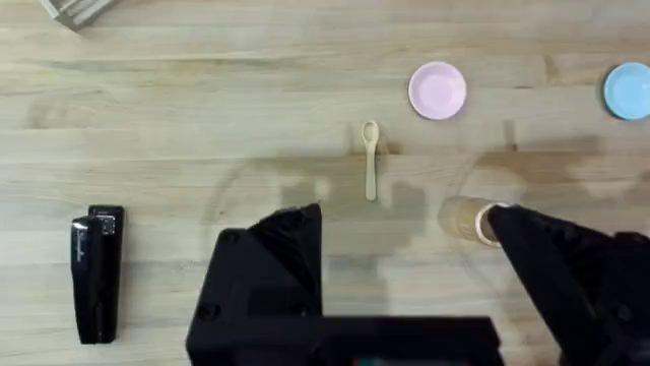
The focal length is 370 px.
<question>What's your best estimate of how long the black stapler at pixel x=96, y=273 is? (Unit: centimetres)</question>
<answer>17.0 centimetres</answer>
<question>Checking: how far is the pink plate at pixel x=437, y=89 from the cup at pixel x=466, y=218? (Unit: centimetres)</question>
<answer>17.9 centimetres</answer>
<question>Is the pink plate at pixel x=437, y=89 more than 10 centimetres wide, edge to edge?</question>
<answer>Nope</answer>
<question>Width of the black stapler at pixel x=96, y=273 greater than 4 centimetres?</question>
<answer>Yep</answer>
